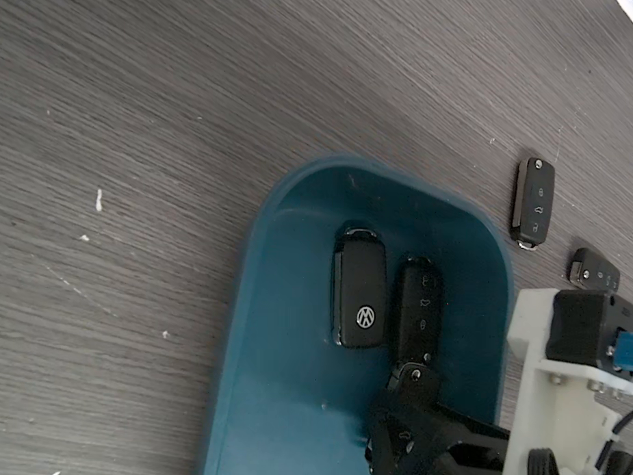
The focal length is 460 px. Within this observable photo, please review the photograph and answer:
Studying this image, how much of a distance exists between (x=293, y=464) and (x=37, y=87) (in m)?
0.217

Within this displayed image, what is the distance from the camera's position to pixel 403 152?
0.321 m

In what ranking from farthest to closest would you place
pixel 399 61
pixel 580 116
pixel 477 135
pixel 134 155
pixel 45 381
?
pixel 580 116 > pixel 477 135 > pixel 399 61 > pixel 134 155 > pixel 45 381

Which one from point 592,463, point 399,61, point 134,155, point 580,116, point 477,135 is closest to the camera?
point 592,463

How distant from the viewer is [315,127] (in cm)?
29.2

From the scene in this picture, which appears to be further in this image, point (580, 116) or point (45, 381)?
point (580, 116)

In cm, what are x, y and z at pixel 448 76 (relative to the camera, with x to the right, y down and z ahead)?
(10.1, -11.1, 34.6)

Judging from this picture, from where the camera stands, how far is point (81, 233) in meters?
0.233

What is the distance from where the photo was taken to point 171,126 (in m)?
0.255

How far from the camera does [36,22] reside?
0.235 metres

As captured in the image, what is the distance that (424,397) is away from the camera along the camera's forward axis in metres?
0.271

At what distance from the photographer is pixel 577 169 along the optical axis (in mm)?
414

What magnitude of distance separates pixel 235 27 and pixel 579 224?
0.336m

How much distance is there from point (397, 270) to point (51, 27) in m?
0.212

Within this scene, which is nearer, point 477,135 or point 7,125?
point 7,125

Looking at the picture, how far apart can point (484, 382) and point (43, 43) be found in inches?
10.98

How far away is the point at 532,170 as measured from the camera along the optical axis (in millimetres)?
359

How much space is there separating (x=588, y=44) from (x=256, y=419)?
44.0 centimetres

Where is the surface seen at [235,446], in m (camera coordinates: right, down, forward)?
(-0.042, 0.106, 0.246)

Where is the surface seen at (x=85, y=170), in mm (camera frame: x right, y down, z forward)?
(-106, -28, 236)

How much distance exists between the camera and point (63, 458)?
22.0cm

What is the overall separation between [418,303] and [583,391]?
121 mm

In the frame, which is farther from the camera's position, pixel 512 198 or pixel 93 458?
pixel 512 198
